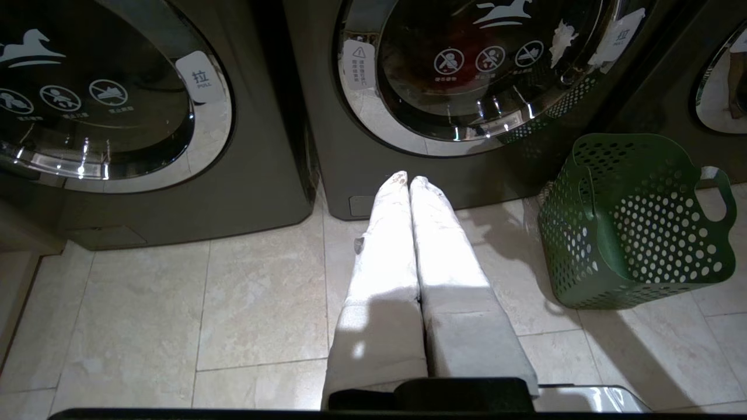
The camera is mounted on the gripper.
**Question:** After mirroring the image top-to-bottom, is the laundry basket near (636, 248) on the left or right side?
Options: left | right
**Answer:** right

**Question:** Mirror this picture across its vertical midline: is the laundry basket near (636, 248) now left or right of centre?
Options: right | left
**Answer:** left

